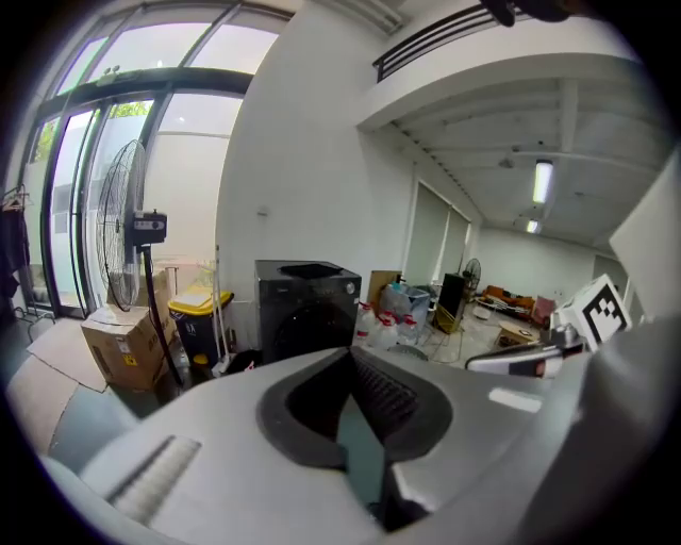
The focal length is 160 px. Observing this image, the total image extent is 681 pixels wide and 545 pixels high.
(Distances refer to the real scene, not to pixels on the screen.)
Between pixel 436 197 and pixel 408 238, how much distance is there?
1.439m

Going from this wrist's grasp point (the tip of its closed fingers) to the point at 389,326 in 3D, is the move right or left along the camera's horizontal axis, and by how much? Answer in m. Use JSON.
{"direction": "right", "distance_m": 0.409}

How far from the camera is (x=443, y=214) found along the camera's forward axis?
3.007 metres

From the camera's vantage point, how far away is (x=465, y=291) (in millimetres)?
2304

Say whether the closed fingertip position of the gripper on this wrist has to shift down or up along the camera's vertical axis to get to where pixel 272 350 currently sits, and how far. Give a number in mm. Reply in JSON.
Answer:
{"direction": "down", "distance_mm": 364}

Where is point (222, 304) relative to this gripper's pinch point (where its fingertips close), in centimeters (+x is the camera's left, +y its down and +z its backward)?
(85.6, 18.4, -87.1)

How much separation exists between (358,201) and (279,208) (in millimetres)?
842

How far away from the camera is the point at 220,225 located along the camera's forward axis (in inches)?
41.33

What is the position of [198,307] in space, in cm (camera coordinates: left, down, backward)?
(92.0, 22.7, -81.6)

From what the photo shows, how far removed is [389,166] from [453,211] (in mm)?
2564

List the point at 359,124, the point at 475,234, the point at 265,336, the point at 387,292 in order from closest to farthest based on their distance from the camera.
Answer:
1. the point at 265,336
2. the point at 359,124
3. the point at 387,292
4. the point at 475,234

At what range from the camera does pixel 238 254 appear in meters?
1.179

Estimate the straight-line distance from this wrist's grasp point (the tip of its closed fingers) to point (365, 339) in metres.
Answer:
1.570

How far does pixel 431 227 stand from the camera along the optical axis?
9.299 ft

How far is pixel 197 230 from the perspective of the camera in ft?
3.792

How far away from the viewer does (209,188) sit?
112.3 cm

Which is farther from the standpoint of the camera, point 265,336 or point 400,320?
point 400,320

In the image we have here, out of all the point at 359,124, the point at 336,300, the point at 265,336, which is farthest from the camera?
the point at 359,124

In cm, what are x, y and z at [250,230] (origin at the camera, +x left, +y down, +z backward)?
(74.5, -33.8, -118.7)

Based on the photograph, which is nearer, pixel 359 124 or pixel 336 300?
pixel 336 300

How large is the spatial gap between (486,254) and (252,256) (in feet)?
20.179

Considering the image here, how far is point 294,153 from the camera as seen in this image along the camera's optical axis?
119.6cm

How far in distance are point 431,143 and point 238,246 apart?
103.00 inches

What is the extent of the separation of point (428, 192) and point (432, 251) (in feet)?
3.954

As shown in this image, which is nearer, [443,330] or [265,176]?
[265,176]

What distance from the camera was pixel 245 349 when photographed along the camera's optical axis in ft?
3.887

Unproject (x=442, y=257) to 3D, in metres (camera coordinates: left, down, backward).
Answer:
(-2.326, -0.342, -3.368)
